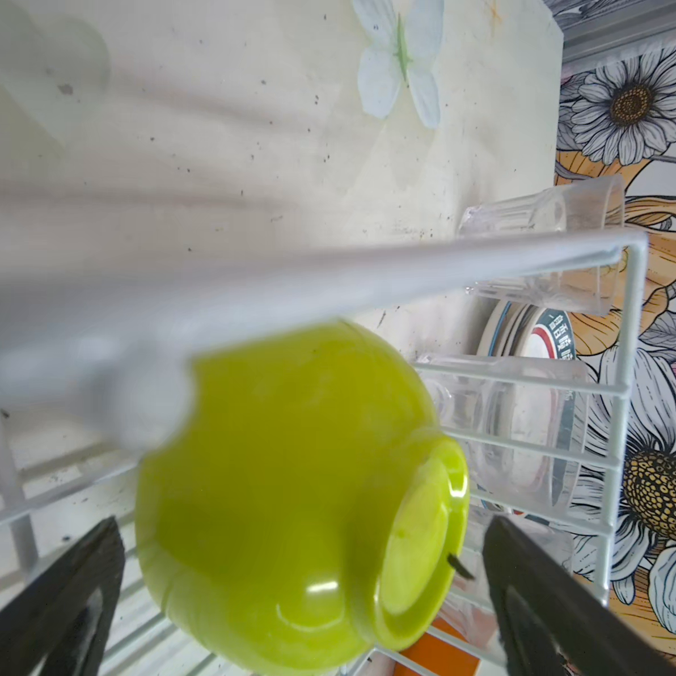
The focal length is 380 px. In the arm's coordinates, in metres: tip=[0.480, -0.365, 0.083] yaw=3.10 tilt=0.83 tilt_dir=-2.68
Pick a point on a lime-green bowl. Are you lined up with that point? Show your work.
Lime-green bowl: pixel (302, 516)
Going straight down, the gripper lands at: (302, 544)
Error right in the picture ≈ -0.003 m
Error up in the picture ≈ 0.010 m
Picture right, in the arm's axes = (cos(yaw), sin(yaw)) = (cos(3.10), sin(3.10)) = (-0.999, 0.042)
Picture up, in the arm's axes = (-sin(yaw), cos(yaw)) = (-0.042, -0.999)
Move = error right · picture right + error up · picture up = -0.003 · (-0.999, 0.042) + 0.010 · (-0.042, -0.999) = (0.003, -0.010) m
Target = tip + move = (0.480, -0.365) + (0.003, -0.010) = (0.483, -0.375) m
Length of the move = √(0.003² + (-0.010)²) = 0.010 m
Lined up (within 0.02 m)? 0.010 < 0.02, so yes
